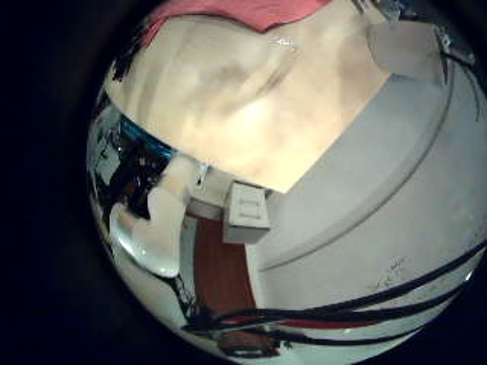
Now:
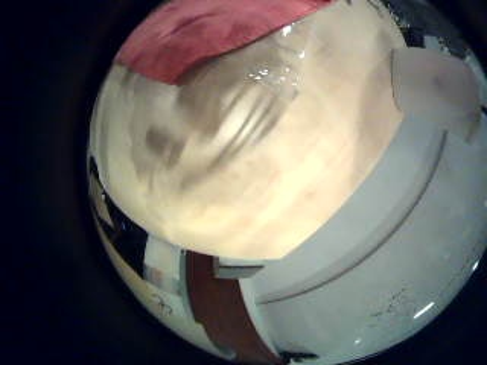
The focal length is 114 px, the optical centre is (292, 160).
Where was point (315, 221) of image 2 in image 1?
[315, 148]
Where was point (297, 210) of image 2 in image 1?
[300, 128]
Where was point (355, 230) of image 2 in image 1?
[355, 192]
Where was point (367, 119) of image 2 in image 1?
[348, 69]
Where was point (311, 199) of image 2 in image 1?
[310, 121]
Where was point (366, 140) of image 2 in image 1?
[350, 84]
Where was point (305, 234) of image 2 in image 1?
[306, 163]
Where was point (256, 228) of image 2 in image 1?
[269, 139]
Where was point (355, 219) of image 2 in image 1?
[356, 182]
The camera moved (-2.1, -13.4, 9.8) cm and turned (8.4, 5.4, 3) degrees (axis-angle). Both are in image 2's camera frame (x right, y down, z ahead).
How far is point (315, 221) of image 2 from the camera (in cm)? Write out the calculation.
Match in image 1: (315, 148)
Lens distortion: too large to triangulate
Depth by eye: about 25.3 cm
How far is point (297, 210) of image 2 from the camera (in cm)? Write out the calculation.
Match in image 1: (300, 128)
Lens distortion: small
With the camera's turn undone = (300, 128) rotated by (-8.4, -5.4, -3) degrees = (288, 145)
Disparity in y = 145 - 210 = -65 px
Pixels from centre = 145 - 160 = -15 px
Depth = (focal length * move down - pixels from centre * move ahead) / disparity = (114 * (-13.4) - (-15) * 9.8) / (-65) = (-1527.6 - (-147)) / (-65) = -1380.6 / (-65) = 21.2 cm
